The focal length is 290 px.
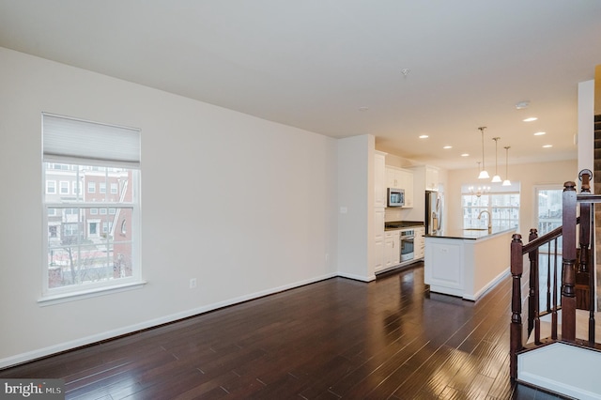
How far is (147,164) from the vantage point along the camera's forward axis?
3.33 m

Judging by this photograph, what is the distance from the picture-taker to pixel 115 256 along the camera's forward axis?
3221 mm

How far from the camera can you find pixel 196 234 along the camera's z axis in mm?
3740

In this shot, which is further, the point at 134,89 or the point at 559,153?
the point at 559,153

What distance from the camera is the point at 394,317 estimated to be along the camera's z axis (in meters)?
3.65

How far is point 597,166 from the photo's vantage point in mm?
3348

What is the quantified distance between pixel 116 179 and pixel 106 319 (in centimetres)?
148

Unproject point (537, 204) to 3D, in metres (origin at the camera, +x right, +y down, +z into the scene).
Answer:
(6.85, 0.12, 8.49)

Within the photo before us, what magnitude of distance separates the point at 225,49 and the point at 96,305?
9.18 feet

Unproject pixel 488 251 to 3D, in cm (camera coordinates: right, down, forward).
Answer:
(318, 87, 497)

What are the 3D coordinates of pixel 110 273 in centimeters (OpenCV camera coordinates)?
(-207, 80, 319)

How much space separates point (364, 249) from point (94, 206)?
164 inches

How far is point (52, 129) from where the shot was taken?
9.15 feet

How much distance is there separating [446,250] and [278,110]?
3386mm

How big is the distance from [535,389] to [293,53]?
3.30 meters

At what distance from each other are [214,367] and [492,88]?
3.99m

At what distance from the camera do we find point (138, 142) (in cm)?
329

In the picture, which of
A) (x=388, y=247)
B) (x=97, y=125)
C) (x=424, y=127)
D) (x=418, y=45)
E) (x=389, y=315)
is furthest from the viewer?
(x=388, y=247)

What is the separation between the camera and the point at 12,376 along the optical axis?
2.40 metres

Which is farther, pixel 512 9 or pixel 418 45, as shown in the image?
pixel 418 45

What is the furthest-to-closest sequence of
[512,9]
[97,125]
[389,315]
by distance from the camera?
[389,315]
[97,125]
[512,9]

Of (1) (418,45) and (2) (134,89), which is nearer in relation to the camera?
(1) (418,45)

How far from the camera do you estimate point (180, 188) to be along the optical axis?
3.59 m
